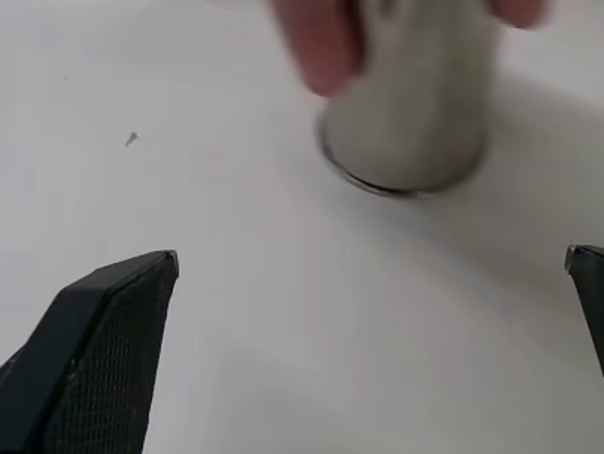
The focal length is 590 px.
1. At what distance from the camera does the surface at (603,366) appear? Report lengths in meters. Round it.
around 0.09 meters
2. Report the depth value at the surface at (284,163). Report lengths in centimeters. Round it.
around 21 centimeters
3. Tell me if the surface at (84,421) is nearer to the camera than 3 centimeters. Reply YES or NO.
NO
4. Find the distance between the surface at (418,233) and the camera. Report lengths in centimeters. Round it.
around 19 centimeters
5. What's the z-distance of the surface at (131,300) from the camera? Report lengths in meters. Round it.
around 0.08 meters
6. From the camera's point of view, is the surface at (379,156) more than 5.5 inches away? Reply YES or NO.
YES
